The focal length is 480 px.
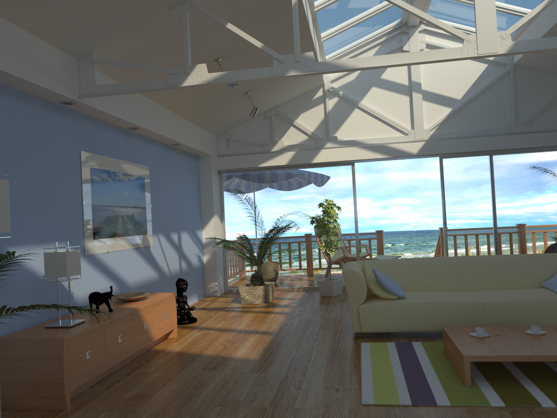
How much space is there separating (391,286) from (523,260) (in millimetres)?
1479

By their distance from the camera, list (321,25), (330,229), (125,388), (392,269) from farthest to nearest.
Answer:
(330,229)
(321,25)
(392,269)
(125,388)

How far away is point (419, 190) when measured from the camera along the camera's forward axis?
1372cm

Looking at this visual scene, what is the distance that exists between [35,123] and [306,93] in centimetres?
475

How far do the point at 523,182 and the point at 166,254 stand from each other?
523 cm

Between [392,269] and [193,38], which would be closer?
[193,38]

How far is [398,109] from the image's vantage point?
24.5 ft

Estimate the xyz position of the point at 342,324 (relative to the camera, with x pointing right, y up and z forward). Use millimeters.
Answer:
(679, -1219, 5085)

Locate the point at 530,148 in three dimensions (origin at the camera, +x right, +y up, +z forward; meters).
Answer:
(3.70, 0.88, 7.08)

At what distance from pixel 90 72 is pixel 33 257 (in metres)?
1.56

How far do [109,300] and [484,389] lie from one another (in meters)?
3.29

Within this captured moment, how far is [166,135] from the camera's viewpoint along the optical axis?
19.0 feet

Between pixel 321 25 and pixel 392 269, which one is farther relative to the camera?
pixel 321 25

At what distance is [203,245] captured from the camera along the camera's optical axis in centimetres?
754

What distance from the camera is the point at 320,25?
6.24 metres

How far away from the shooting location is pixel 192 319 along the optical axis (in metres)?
5.57

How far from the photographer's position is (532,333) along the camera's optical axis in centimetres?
350

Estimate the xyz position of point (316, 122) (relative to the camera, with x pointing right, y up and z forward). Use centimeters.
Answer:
(60, 137, 767)

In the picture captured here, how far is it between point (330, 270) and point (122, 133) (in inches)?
137

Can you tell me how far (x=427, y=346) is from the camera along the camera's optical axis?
13.2 feet

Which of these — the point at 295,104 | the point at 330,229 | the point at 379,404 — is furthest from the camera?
the point at 295,104

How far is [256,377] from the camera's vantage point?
3.52 meters

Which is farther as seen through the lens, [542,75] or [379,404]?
[542,75]
